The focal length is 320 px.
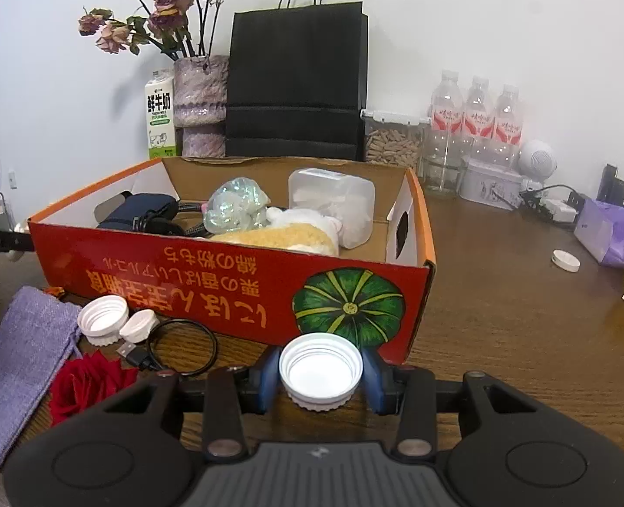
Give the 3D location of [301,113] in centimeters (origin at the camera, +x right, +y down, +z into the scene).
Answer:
(-2.0, -25.1, 53.9)

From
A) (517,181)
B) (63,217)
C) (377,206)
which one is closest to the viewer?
(63,217)

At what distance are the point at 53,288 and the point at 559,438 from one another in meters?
0.344

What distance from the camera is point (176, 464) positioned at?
46 mm

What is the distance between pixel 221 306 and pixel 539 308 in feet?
0.865

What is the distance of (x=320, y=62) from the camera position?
0.490 meters

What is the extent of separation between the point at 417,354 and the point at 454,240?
0.203 m

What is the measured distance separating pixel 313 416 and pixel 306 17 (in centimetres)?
59.1

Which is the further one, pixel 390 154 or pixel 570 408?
pixel 390 154

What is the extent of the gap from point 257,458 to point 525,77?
2.392 feet

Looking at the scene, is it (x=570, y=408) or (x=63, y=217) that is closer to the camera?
(x=570, y=408)

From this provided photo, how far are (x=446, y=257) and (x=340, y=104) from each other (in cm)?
33.9

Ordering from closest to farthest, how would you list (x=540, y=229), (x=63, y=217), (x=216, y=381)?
(x=216, y=381) → (x=63, y=217) → (x=540, y=229)

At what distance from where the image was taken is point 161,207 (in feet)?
0.990

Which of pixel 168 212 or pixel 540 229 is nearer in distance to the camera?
pixel 168 212

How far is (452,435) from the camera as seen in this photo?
13.3cm

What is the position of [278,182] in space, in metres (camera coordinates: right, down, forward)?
(-0.041, -0.086, 0.387)

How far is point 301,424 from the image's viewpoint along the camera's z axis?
14.8cm

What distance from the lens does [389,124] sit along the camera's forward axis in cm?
51.1

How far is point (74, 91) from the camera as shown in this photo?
759mm

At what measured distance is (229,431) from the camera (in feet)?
0.197

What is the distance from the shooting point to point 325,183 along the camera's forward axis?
0.308 metres

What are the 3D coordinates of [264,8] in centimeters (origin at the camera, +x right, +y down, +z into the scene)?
(-10.7, -53.4, 54.8)
